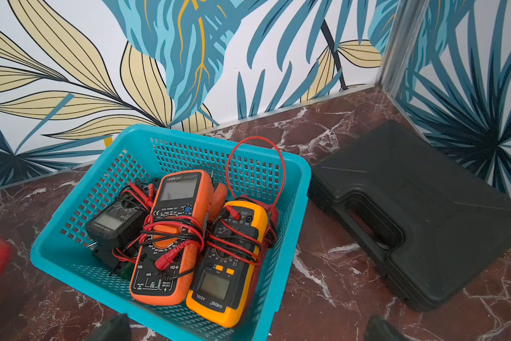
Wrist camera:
Would lifting the orange meter straight up in the picture leave it on the left side of the image?
yes

Moving sideways at a steady speed, the black carry case seen at (428, 216) would exit the picture slowest by heading which way, left or right?
left

To group a napkin with the orange meter, which side of the photo, right or left, should it be placed on?
left

Cropping away the half of the image with the black carry case seen at (428, 216), which half would be kept, left or right?
left

